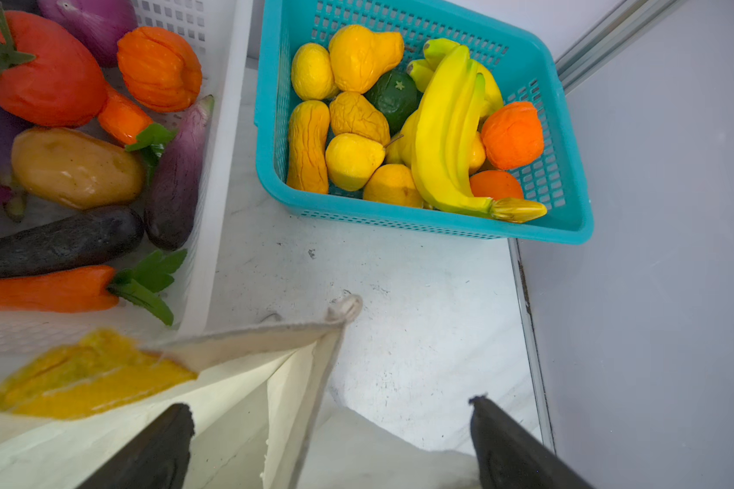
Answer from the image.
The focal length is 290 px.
How far is it from the fingertips to the white basket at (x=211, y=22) (mm)? Number only.
364
To aim straight at the purple onion at (x=98, y=20), how far up or down in the end effector's frame should the gripper travel (mm)? Number only. Use signs: + is up.
140
For alignment with the purple onion at (x=98, y=20), what lateral step should the arm take (mm)? Number only. Use signs: + is left.
194
In the direction the gripper is pointing, how far off is the purple onion at (x=98, y=20) (mm)? Number only.
250
